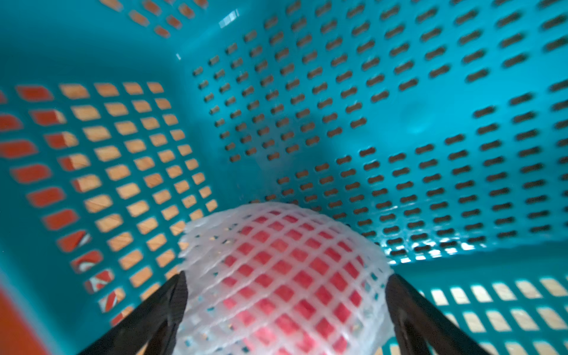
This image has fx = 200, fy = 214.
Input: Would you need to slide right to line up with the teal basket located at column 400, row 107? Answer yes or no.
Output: Yes
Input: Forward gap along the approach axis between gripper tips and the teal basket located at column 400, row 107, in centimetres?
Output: The forward offset of the teal basket located at column 400, row 107 from the gripper's fingertips along the tool axis is 6 cm.
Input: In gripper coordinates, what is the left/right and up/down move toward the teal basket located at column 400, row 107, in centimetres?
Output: To line the gripper up with the teal basket located at column 400, row 107 in its own frame, it should move 6 cm right and 7 cm up.
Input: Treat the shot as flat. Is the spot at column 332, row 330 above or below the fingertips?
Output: The spot at column 332, row 330 appears below the fingertips in the shot.
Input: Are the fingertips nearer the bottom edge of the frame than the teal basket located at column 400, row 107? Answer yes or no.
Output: Yes.
